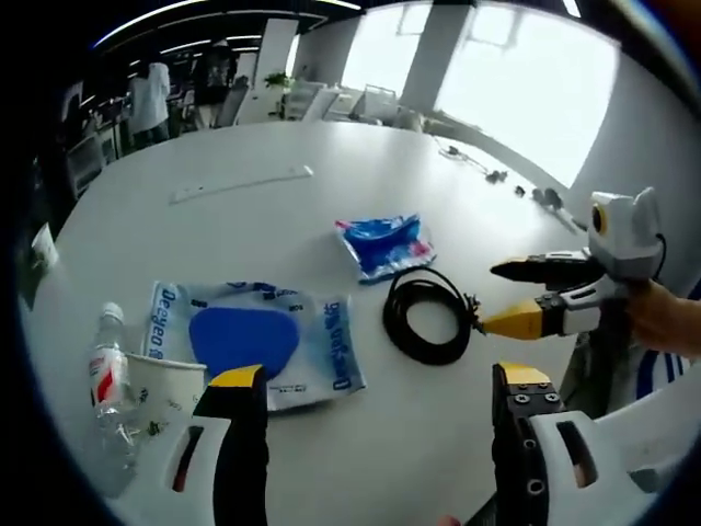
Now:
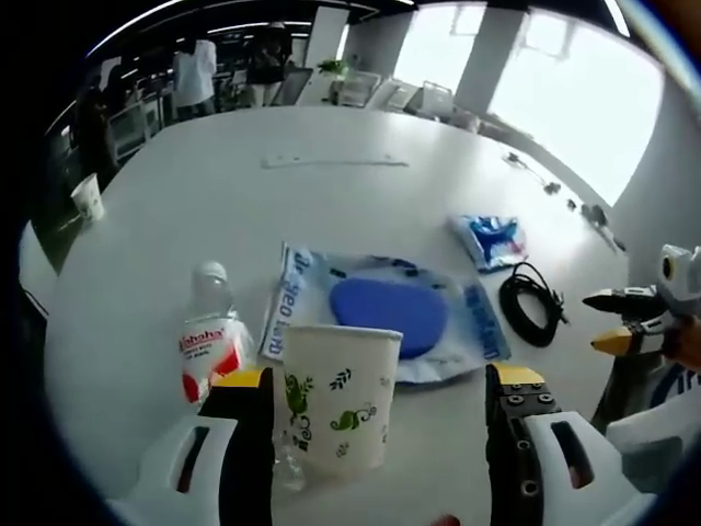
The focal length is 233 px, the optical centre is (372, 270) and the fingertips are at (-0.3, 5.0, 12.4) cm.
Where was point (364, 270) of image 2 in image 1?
[223, 298]
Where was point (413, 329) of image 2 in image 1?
[259, 355]
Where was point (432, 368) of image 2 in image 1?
[271, 397]
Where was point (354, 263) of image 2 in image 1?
[214, 292]
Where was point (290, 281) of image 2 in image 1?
[158, 314]
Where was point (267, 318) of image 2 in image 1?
[144, 347]
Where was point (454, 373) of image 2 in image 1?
[291, 403]
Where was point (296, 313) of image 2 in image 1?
[165, 342]
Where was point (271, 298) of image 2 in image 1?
[145, 330]
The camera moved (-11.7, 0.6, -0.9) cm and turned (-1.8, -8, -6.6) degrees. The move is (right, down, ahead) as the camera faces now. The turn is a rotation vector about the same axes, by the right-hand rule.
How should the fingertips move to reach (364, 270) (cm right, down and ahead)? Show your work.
Match in image 1: (223, 298)
Lens distortion: too large to triangulate
Estimated depth: about 23.0 cm
Right of the camera = (x - centre x) * depth / focal length = (364 - 372) * 23.0 / 233 = -0.8 cm
Down from the camera = (y - centre y) * depth / focal length = (270 - 270) * 23.0 / 233 = 0.0 cm
From the fingertips = (right, down, depth) - fingertips = (-0.8, 0.0, 23.0) - (-0.3, 5.0, 12.4) = (-0.5, -5.0, 10.6) cm
Between the fingers? no
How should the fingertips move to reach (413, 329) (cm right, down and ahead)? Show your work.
Match in image 1: (259, 355)
Lens distortion: too large to triangulate
Estimated depth: about 19.4 cm
Right of the camera = (x - centre x) * depth / focal length = (413 - 372) * 19.4 / 233 = 3.4 cm
Down from the camera = (y - centre y) * depth / focal length = (329 - 270) * 19.4 / 233 = 4.9 cm
From the fingertips = (right, down, depth) - fingertips = (3.4, 4.9, 19.4) - (-0.3, 5.0, 12.4) = (3.7, -0.1, 7.0) cm
Between the fingers? no
